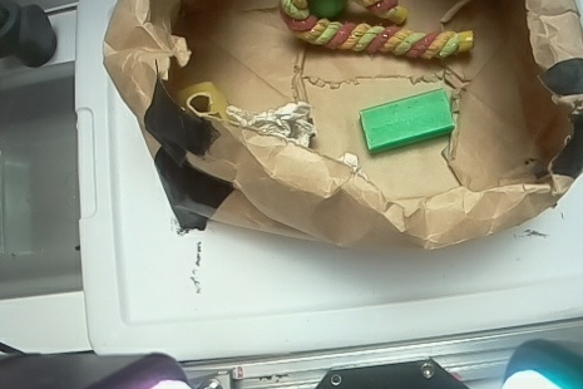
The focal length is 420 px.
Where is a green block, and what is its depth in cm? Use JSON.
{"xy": [405, 119], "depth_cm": 28.5}
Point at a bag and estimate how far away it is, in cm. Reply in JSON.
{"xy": [367, 208], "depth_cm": 17.7}
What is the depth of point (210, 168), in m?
0.196
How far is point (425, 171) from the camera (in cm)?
29.7
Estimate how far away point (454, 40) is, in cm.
28.1
